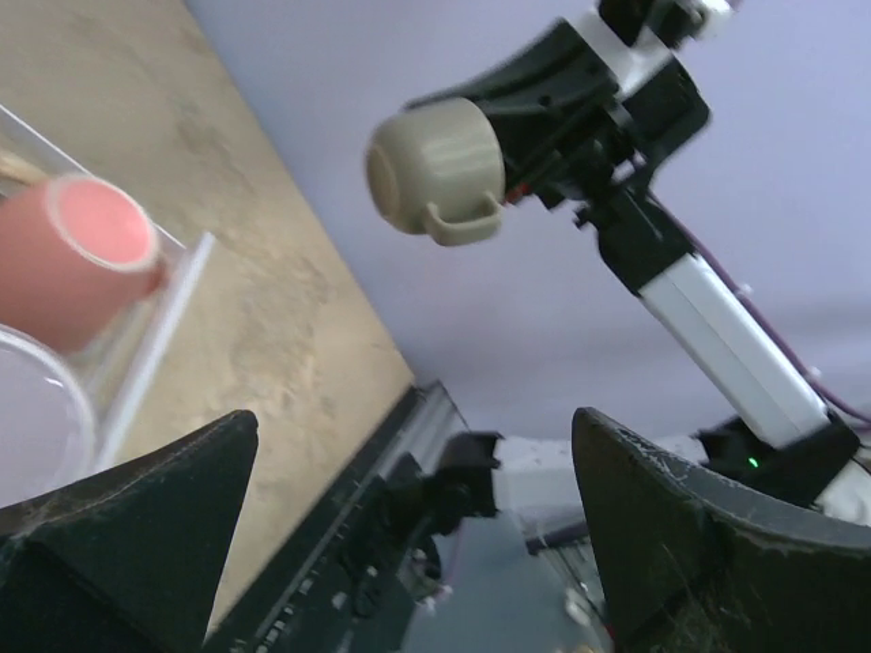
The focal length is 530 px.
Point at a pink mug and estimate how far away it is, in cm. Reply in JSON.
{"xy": [79, 245], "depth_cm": 25.1}
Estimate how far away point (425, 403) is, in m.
0.80
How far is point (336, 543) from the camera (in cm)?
51.2
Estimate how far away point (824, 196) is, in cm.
63.2
